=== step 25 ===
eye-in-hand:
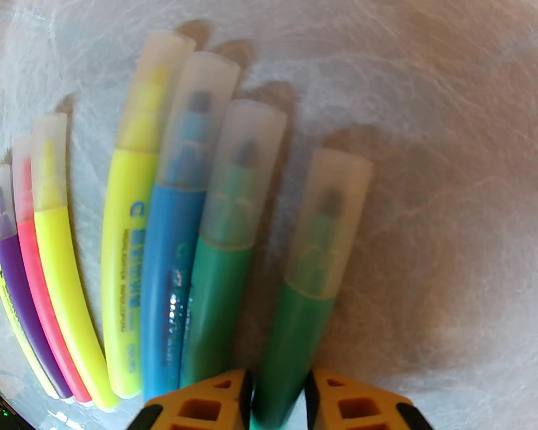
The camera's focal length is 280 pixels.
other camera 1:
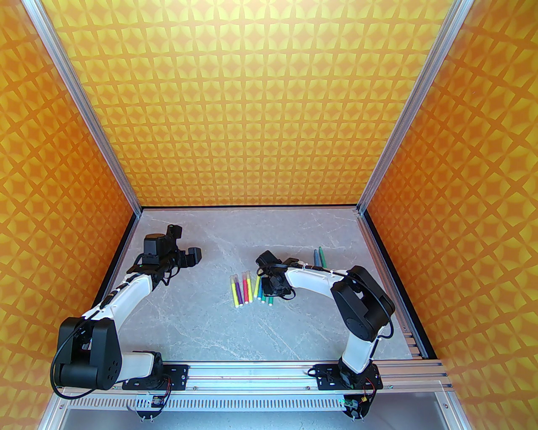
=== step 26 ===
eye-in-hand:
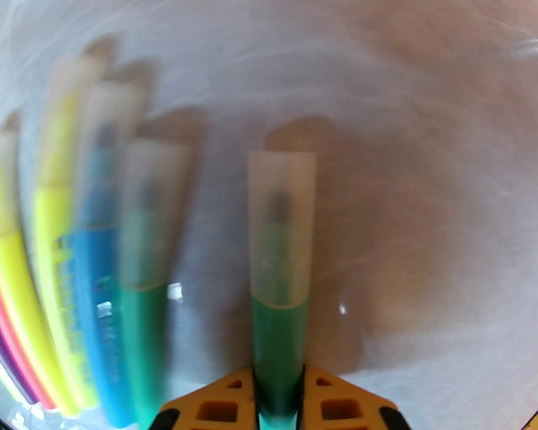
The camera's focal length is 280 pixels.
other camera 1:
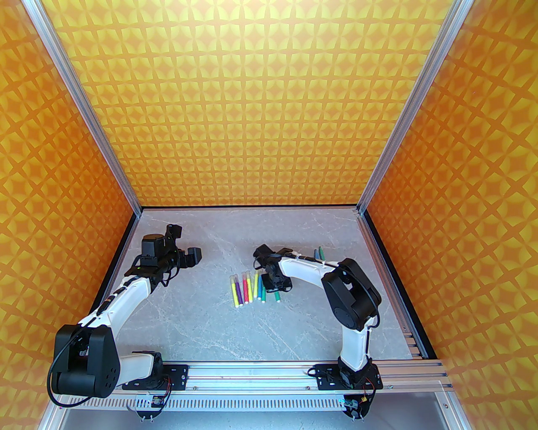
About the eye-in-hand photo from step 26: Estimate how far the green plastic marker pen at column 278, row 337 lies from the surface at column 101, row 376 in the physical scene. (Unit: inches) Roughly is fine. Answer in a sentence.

It comes to 3 inches.

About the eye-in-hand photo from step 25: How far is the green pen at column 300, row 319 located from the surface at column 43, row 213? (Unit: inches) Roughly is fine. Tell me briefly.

4 inches or so.

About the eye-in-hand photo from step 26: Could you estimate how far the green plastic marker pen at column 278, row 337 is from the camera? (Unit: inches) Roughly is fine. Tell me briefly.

Depth: 3 inches.

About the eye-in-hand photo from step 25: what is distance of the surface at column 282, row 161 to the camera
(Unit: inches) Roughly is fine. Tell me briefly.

Around 3 inches.

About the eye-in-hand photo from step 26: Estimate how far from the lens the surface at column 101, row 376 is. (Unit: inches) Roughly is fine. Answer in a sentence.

It's 3 inches away.

